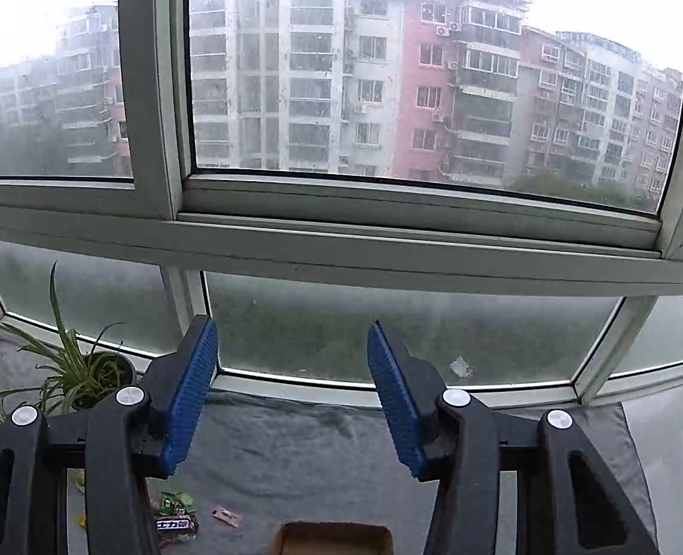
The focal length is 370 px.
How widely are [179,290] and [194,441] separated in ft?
1.01

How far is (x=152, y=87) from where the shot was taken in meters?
0.37

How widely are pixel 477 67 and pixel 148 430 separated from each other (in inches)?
20.20

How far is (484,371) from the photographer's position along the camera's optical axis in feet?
2.42

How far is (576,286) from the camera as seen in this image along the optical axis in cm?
51.9

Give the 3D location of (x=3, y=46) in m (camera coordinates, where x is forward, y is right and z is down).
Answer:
(0.328, -0.570, -0.383)

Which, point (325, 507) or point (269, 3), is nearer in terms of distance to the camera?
point (269, 3)

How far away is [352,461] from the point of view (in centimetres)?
64.1

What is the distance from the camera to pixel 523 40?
0.38 meters

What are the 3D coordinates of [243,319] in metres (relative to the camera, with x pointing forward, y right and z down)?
(0.670, -0.182, 0.080)

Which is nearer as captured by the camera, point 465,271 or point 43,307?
point 465,271

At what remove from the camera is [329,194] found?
1.644 feet

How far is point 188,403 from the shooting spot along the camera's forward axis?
3.16 inches

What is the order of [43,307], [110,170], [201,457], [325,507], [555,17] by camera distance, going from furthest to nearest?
[43,307], [201,457], [325,507], [110,170], [555,17]

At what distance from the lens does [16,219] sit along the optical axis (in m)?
0.48

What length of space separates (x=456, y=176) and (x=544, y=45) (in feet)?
0.79

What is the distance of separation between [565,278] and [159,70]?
0.65m

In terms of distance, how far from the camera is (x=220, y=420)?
68.0cm

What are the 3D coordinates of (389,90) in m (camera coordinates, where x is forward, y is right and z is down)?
(0.436, 0.069, -0.241)

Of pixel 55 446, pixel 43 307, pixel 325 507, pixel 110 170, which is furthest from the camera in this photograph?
pixel 43 307

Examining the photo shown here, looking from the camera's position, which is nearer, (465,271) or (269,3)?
(269,3)

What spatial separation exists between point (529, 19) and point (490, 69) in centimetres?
10.0

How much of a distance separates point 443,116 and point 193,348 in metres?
0.47
